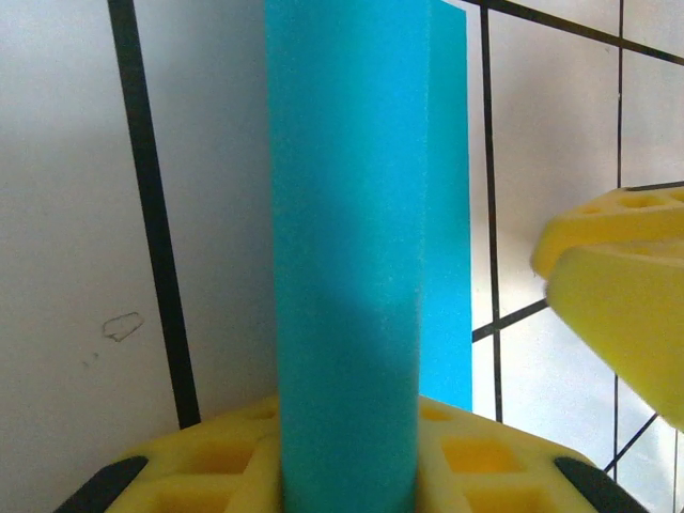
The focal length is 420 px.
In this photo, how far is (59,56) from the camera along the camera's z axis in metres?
0.064

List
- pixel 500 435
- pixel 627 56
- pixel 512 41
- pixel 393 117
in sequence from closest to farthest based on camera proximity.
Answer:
pixel 393 117 < pixel 500 435 < pixel 512 41 < pixel 627 56

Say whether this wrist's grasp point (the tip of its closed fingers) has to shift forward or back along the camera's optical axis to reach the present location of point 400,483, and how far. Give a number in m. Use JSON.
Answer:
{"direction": "back", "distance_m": 0.035}

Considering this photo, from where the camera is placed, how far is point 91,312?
0.226 ft

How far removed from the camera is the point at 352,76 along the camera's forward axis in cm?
4.7

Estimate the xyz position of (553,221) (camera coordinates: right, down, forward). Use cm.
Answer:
(5.7, -1.0, 11.3)

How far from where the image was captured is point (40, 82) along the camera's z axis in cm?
6.3

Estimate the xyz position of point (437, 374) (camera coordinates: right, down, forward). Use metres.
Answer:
(0.027, 0.032, 0.117)

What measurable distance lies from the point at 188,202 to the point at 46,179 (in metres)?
0.022

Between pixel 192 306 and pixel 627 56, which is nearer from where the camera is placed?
pixel 192 306

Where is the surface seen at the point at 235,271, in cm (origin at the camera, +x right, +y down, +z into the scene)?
(-2.1, 0.3, 8.4)

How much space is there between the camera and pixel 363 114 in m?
0.048

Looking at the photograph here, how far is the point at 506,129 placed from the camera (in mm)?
135

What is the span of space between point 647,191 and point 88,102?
0.140 metres

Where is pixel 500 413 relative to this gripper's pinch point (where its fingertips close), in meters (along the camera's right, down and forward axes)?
(0.054, 0.019, 0.052)

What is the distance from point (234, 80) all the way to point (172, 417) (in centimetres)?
6.5

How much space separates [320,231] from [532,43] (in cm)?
13.2

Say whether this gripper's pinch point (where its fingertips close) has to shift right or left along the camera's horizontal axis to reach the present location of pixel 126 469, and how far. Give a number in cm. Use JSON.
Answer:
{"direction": "left", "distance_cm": 3.3}

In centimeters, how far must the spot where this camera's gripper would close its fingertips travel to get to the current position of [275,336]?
2.4

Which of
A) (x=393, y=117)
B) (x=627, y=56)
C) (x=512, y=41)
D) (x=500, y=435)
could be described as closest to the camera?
(x=393, y=117)

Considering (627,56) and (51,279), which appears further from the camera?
(627,56)

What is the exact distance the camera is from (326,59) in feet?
0.154

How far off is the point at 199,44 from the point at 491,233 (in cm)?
9.9

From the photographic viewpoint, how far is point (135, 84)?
70 mm

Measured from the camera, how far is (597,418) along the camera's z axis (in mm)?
197

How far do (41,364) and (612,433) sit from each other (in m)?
0.244

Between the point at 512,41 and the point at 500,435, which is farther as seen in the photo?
the point at 512,41
